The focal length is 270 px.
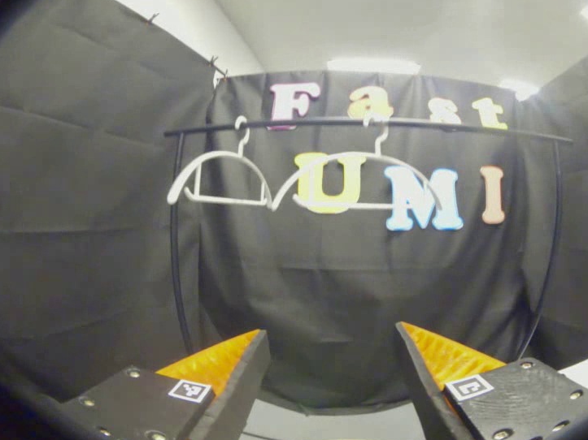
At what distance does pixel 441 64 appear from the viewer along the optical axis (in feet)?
6.695

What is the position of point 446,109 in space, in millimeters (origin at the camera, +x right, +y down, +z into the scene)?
(835, -686, 1129)

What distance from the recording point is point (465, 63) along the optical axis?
6.100ft

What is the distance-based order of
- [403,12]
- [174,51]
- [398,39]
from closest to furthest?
[174,51] → [403,12] → [398,39]

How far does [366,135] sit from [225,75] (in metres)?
1.099

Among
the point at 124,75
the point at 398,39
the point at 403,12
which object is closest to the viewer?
the point at 124,75

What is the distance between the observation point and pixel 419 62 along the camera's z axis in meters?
2.116

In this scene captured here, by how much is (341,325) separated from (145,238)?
3.154ft

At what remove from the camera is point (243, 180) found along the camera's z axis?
126.9cm

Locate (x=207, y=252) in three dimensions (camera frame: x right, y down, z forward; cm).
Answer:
(-42.1, 18.7, 121.2)

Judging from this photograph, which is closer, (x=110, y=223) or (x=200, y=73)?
(x=110, y=223)

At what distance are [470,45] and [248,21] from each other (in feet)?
7.301

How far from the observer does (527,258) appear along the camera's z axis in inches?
30.04

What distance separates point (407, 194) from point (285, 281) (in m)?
0.680

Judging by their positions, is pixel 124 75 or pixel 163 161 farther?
pixel 163 161

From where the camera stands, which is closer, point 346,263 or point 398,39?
point 346,263

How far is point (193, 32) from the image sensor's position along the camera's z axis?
1.301 m

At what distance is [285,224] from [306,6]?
7.107 ft

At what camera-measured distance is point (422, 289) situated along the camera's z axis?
0.941 m

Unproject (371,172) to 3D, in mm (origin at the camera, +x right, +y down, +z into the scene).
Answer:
(352, -245, 1133)

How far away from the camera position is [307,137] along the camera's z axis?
4.106 ft

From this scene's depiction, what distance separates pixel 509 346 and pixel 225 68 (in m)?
2.637

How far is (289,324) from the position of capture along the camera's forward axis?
103.5 centimetres
